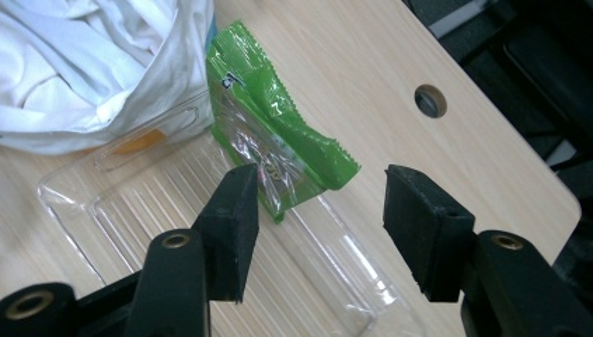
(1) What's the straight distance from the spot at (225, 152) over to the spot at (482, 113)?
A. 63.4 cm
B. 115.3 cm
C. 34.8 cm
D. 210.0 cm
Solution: C.
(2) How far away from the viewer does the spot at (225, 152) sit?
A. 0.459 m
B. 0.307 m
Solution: B.
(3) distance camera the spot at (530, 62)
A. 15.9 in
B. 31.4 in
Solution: B.
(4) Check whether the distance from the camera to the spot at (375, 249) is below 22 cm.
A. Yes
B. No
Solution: B.
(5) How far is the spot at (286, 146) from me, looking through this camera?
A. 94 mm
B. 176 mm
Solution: B.
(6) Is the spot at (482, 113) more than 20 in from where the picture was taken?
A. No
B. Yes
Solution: A.
